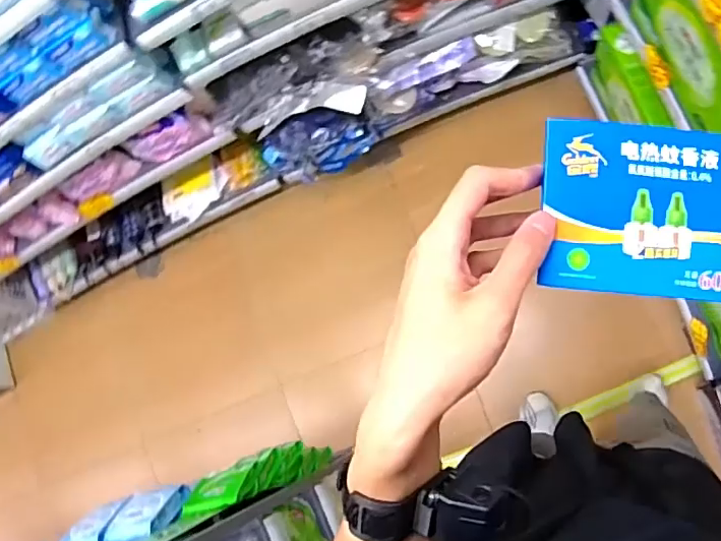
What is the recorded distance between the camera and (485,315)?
1.023 ft

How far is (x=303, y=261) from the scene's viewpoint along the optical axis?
5.521ft

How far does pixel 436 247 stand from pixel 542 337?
122.2 cm

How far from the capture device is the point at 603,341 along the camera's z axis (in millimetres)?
1457

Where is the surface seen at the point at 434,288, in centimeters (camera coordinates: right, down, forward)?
(3.8, 0.9, 31.9)

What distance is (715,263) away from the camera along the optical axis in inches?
12.54

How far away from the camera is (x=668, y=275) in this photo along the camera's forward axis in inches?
12.77

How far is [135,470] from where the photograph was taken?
181.1 cm

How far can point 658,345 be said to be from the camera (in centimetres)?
147.7

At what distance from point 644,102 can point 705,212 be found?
1.055 meters

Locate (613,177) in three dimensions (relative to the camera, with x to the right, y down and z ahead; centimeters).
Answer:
(14.0, -5.5, 33.2)

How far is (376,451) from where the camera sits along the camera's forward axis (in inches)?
13.01

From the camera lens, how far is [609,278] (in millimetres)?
335

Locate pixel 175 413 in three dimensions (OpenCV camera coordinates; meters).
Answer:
(-0.546, 0.404, 1.751)
